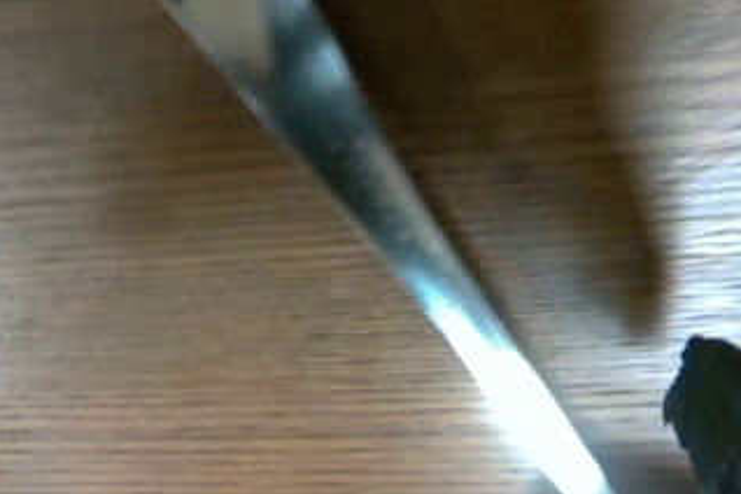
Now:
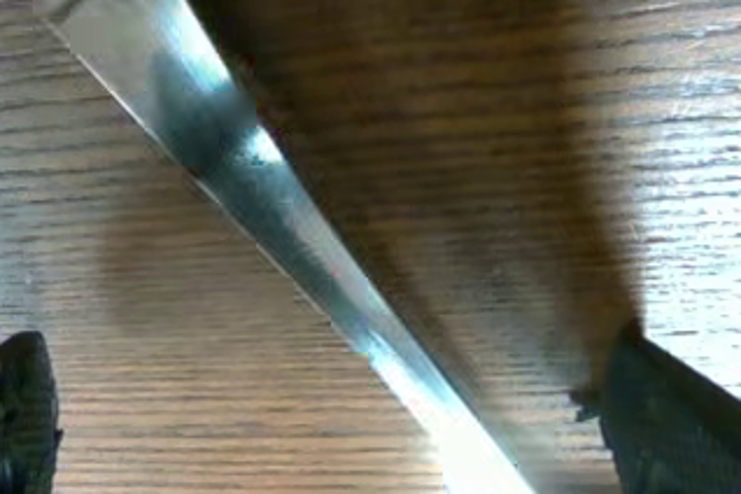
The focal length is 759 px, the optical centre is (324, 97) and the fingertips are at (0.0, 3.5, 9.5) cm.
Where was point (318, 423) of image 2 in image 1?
[310, 425]
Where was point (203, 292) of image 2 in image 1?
[207, 308]
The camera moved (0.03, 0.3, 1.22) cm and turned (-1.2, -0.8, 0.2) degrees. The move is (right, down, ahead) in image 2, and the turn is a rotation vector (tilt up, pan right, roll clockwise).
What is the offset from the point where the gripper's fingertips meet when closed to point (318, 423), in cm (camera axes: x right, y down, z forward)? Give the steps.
In image 1: (310, 425)
Lens distortion: small, but there's too little parallax to triangulate reliably
Depth ≈ 10.6 cm
Right of the camera = (x - centre x) · depth / focal length = (318 - 324) · 10.6 / 759 = -0.1 cm
Down from the camera = (y - centre y) · depth / focal length = (423 - 97) · 10.6 / 759 = 4.6 cm
From the fingertips = (right, down, depth) - fingertips = (-0.1, 4.6, 10.6) - (0.0, 3.5, 9.5) = (-0.1, 1.1, 1.1) cm
Is that point where the fingertips would close? maybe
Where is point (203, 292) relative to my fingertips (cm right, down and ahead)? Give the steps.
In image 1: (207, 308)
Lens distortion: small
With the camera's turn undone = (207, 308) rotated by (1.2, 0.8, -0.2) degrees = (219, 291)
Parallax in x = 219 - 203 = 16 px
Pixels from centre = 219 - 324 = -105 px
Depth = (focal length · move right - pixels from centre · move ahead) / parallax = (759 · 0.03 - (-105) · 1.22) / 16 = (22.77 - (-128.1)) / 16 = 150.87 / 16 = 9.4 cm
Right of the camera = (x - centre x) · depth / focal length = (203 - 324) · 9.4 / 759 = -1.5 cm
Down from the camera = (y - centre y) · depth / focal length = (292 - 97) · 9.4 / 759 = 2.4 cm
From the fingertips = (right, down, depth) - fingertips = (-1.5, 2.4, 9.4) - (0.0, 3.5, 9.5) = (-1.5, -1.1, -0.1) cm
Is that point where the fingertips would close? yes
